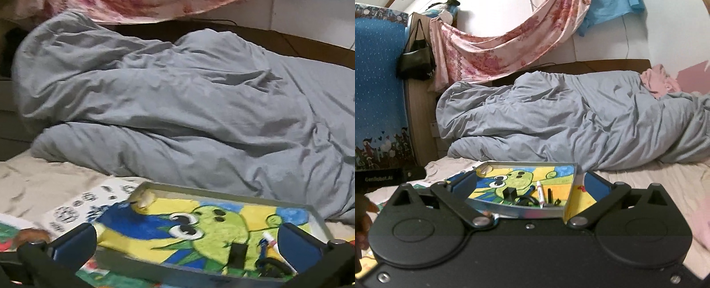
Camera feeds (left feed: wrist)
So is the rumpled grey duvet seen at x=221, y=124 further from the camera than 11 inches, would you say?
yes

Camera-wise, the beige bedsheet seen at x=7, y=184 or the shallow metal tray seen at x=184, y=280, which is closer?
shallow metal tray

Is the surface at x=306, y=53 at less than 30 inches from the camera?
no

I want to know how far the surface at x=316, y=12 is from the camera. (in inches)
49.1

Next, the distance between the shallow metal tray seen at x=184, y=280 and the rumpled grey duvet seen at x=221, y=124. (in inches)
14.9

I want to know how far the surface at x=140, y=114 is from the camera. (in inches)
26.0

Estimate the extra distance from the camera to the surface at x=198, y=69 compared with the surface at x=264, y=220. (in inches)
9.9

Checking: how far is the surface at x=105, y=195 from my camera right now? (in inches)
22.2

